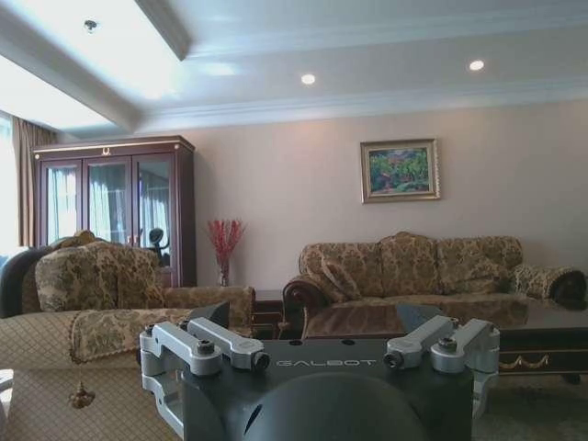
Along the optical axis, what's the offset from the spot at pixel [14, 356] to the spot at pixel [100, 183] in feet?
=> The camera's distance to the spot at pixel [100, 183] is greater than its distance to the spot at pixel [14, 356] by 7.2 ft.
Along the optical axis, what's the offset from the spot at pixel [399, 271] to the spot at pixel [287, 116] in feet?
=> The camera's distance to the spot at pixel [287, 116] is greater than its distance to the spot at pixel [399, 271] by 1.7 ft.
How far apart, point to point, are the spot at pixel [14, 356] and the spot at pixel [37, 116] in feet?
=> Between the spot at pixel [14, 356] and the spot at pixel [37, 116], the distance is 10.0 ft.
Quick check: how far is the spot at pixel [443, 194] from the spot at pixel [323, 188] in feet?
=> distance from the spot at pixel [443, 194] to the spot at pixel [323, 188] is roughly 4.0 ft
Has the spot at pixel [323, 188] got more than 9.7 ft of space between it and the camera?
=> Yep.
